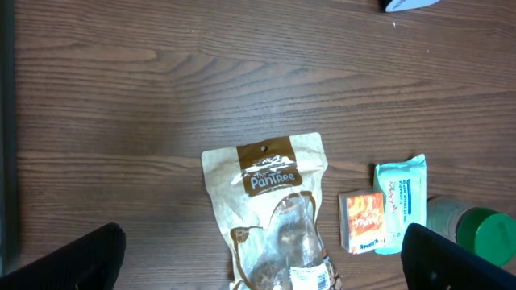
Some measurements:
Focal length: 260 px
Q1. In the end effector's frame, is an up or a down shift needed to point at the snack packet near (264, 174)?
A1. It's down.

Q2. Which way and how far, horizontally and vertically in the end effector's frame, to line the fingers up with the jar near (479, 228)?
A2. Move the gripper 10.1in right and 5.8in down.

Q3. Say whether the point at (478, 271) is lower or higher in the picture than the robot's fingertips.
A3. The point at (478, 271) is lower in the picture.

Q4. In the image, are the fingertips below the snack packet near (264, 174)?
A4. Yes.

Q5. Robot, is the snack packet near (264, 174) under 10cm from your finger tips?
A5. no

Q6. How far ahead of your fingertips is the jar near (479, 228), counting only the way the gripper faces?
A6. Close to 6.2in.

